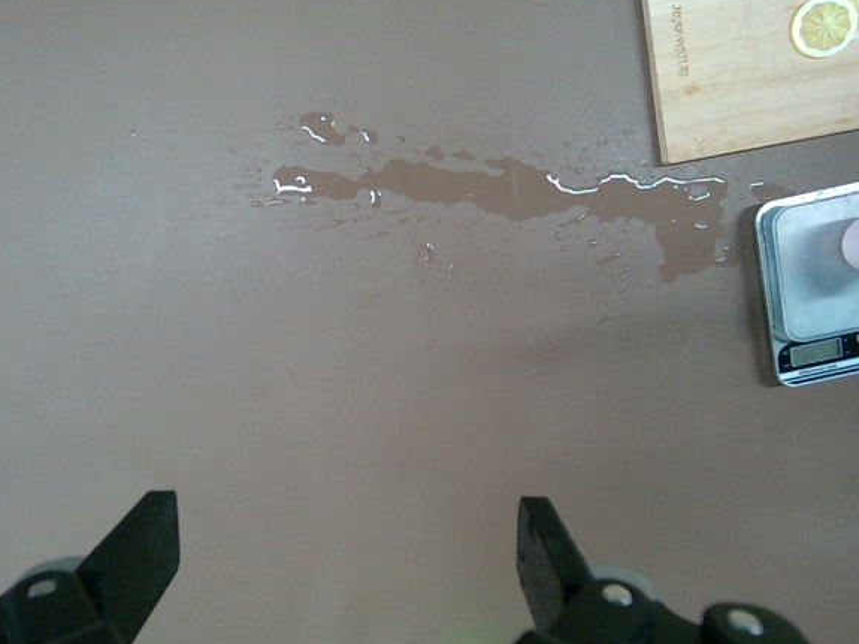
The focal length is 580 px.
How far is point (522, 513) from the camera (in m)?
0.161
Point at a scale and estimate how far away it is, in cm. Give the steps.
Pixel: (807, 232)
Edges: (805, 195), (827, 379)
Size in the image = √((827 − 805)² + (379 − 195)²) = 185 px
Real size ≈ 20.2 cm
Distance = focal length × real size ÷ size in the image = 580 × 20.2 ÷ 185 = 63.3 cm
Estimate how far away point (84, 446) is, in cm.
65.9
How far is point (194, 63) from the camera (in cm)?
59.9
